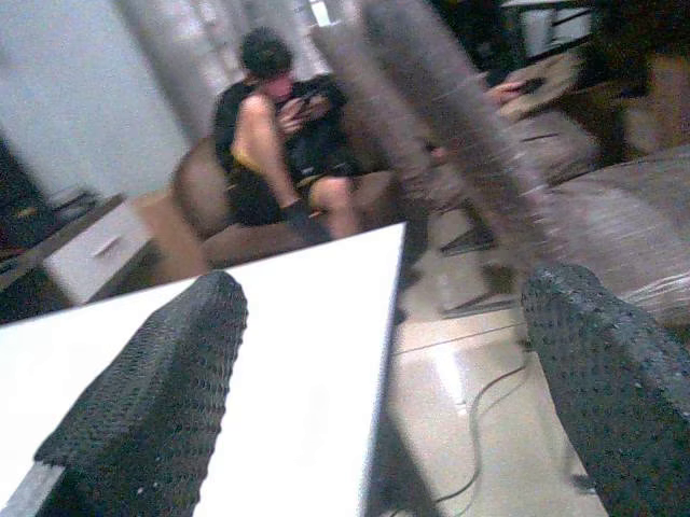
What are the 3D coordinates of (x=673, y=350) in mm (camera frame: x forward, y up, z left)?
(63, -13, -47)

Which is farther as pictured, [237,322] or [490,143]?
[490,143]

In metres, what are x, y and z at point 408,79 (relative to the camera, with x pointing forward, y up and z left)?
(0.474, 0.198, -0.064)

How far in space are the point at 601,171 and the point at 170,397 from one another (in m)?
0.978

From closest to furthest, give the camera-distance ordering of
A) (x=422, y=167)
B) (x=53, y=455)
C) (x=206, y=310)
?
1. (x=53, y=455)
2. (x=206, y=310)
3. (x=422, y=167)

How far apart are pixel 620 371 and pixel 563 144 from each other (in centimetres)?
109.1

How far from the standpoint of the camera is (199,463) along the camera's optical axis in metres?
0.072

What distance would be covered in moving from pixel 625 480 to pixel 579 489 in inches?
35.44

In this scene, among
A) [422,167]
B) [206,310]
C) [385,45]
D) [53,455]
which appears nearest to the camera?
[53,455]

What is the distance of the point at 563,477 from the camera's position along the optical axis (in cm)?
81.7

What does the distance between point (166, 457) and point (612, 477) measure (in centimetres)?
6.8

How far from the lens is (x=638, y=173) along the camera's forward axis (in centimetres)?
82.6

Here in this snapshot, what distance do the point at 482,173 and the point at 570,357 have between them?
0.468 m

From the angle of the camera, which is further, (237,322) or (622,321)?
(237,322)

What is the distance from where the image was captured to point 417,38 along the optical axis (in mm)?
445

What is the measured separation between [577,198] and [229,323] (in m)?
0.877

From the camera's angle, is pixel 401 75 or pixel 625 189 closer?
pixel 401 75

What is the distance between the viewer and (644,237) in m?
0.653

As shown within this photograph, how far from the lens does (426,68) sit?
0.454m

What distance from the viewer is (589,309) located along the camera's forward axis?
2.94 inches

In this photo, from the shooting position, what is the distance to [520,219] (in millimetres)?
521

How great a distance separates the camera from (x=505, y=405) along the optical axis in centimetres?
99.0

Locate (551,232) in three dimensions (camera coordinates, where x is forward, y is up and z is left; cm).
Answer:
(50.6, 3.3, -23.5)
